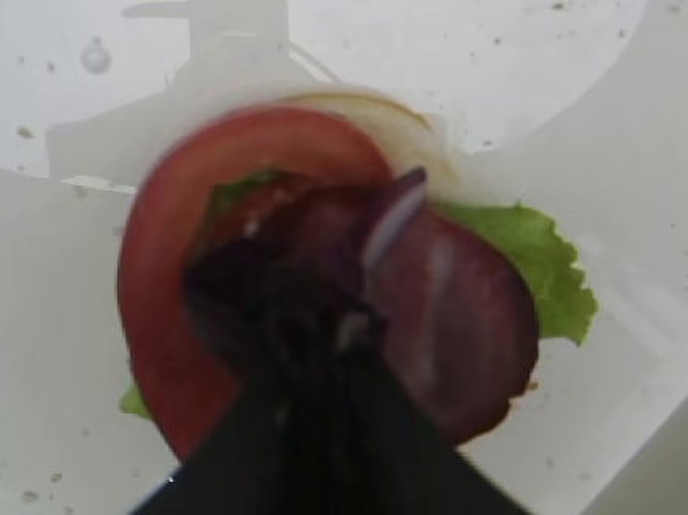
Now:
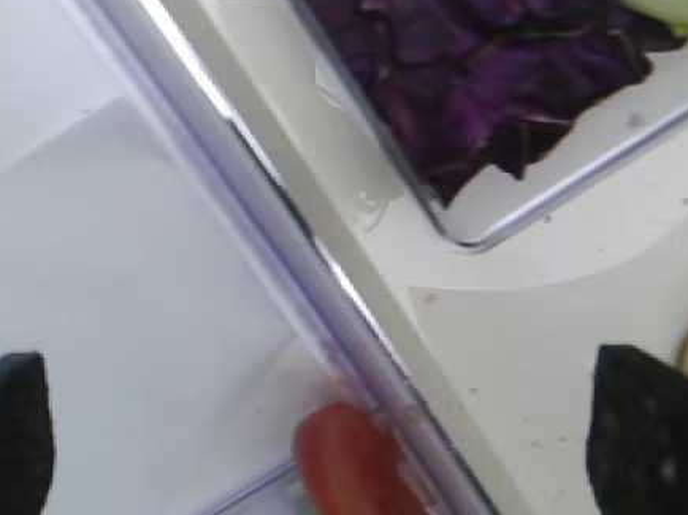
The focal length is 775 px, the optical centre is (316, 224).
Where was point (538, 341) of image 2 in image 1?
out of view
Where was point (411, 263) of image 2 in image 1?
out of view
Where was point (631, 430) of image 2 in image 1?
on the gripper
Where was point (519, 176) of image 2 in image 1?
out of view
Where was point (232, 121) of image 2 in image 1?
out of view
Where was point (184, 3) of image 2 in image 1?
out of view
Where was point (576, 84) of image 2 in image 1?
out of view
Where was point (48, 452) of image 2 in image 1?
on the gripper
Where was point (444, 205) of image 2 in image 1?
out of view
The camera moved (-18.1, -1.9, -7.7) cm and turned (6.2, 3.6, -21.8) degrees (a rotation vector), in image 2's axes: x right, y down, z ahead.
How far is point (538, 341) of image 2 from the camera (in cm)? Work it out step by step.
Same point in image 1: out of view, so can't triangulate
Estimated depth ≈ 25.3 cm
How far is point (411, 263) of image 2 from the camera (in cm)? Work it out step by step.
Same point in image 1: out of view, so can't triangulate
Estimated depth ≈ 24.5 cm
